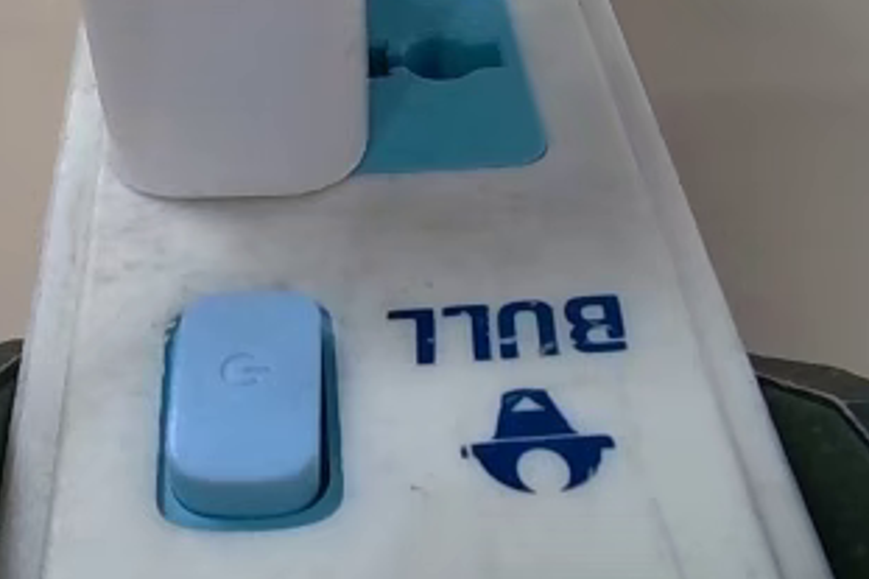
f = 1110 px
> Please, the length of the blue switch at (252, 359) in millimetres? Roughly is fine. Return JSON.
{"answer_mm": 16}
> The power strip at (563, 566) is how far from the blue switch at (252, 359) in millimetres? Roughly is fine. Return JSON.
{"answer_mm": 24}
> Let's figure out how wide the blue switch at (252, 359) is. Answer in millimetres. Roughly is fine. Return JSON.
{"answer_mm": 11}
